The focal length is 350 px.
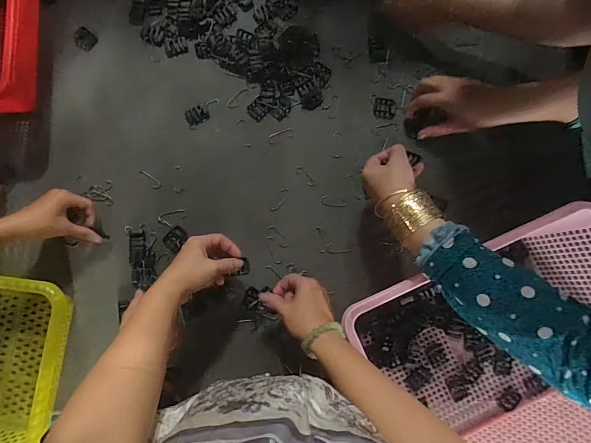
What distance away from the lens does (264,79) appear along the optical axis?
60.3 centimetres

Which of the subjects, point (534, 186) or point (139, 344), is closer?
point (139, 344)

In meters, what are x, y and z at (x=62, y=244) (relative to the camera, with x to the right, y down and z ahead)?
(-0.386, 0.038, 0.546)

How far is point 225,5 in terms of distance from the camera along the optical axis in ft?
2.00

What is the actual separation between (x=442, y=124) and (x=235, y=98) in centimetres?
34.1

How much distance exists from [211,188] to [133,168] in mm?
138

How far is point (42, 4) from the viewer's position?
0.57m

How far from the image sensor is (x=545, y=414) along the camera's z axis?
57.3cm

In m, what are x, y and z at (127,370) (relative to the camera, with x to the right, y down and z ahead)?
(-0.161, 0.142, 0.321)

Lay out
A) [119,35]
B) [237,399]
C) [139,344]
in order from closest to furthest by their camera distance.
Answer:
[237,399] < [139,344] < [119,35]

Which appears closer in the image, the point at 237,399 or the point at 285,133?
the point at 237,399

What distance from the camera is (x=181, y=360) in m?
0.53

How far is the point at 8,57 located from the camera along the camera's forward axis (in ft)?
1.48

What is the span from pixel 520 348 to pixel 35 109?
757 mm

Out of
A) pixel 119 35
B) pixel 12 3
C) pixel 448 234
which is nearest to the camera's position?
pixel 448 234

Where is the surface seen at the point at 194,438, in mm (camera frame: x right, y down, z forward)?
(-66, 140, 221)

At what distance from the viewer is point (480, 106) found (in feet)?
1.85

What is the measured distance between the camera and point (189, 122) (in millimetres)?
586

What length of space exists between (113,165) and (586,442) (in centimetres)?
79.3

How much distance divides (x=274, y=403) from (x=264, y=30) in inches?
23.01

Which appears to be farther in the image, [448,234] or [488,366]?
[488,366]

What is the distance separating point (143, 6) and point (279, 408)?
66.4 cm

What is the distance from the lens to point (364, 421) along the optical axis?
336 millimetres
